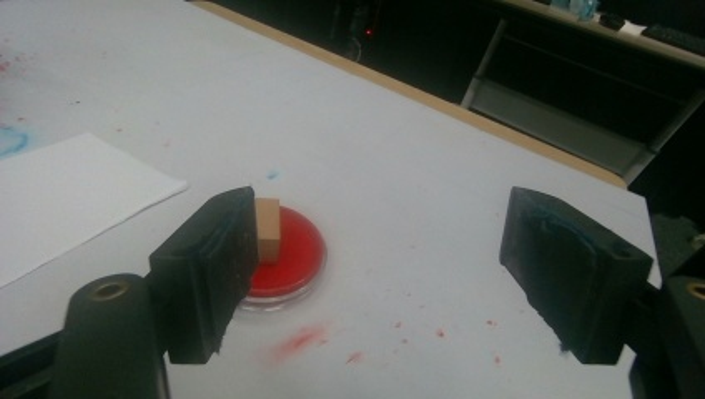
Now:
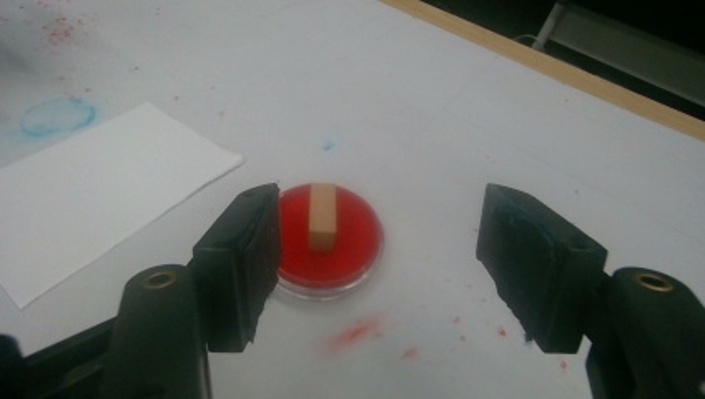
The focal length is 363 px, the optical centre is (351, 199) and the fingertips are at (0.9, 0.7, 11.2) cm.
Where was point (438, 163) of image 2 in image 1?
[374, 190]
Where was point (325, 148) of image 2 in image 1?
[269, 177]
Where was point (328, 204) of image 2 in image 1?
[275, 218]
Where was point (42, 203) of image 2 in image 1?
out of view
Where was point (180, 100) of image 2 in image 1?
[123, 132]
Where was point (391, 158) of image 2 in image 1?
[332, 186]
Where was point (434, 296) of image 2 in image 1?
[376, 304]
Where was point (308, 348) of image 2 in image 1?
[252, 357]
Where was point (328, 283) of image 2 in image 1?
[273, 293]
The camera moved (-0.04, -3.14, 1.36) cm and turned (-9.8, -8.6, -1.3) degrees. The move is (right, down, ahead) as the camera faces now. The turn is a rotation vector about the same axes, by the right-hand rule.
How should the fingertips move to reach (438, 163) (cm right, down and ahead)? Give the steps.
Same point in image 1: (374, 190)
Lens distortion: small
With the camera's turn undone = (374, 190) rotated by (9.8, 8.6, 1.3) degrees = (432, 127)
Parallax in y = 127 - 163 = -36 px
Pixels from centre = 127 - 199 = -72 px
Depth = (focal length * move down - pixels from centre * move ahead) / parallax = (363 * (-3.14) - (-72) * 1.36) / (-36) = (-1139.82 - (-97.92)) / (-36) = -1041.9 / (-36) = 28.9 cm
Right of the camera = (x - centre x) * depth / focal length = (438 - 351) * 28.9 / 363 = 6.9 cm
Down from the camera = (y - centre y) * depth / focal length = (163 - 199) * 28.9 / 363 = -2.9 cm
From the fingertips = (right, down, depth) - fingertips = (6.9, -2.9, 28.9) - (0.9, 0.7, 11.2) = (6.0, -3.6, 17.7) cm
Would closing now pinch that exact spot? no
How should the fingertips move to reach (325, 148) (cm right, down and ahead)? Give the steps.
Same point in image 1: (269, 177)
Lens distortion: small
With the camera's turn undone = (269, 177) rotated by (9.8, 8.6, 1.3) degrees = (325, 113)
Parallax in y = 113 - 148 = -35 px
Pixels from centre = 113 - 199 = -86 px
Depth = (focal length * move down - pixels from centre * move ahead) / parallax = (363 * (-3.14) - (-86) * 1.36) / (-35) = (-1139.82 - (-116.96)) / (-35) = -1022.86 / (-35) = 29.2 cm
Right of the camera = (x - centre x) * depth / focal length = (325 - 351) * 29.2 / 363 = -2.1 cm
Down from the camera = (y - centre y) * depth / focal length = (148 - 199) * 29.2 / 363 = -4.1 cm
From the fingertips = (right, down, depth) - fingertips = (-2.1, -4.1, 29.2) - (0.9, 0.7, 11.2) = (-3.0, -4.8, 18.0) cm
Would closing now pinch that exact spot? no
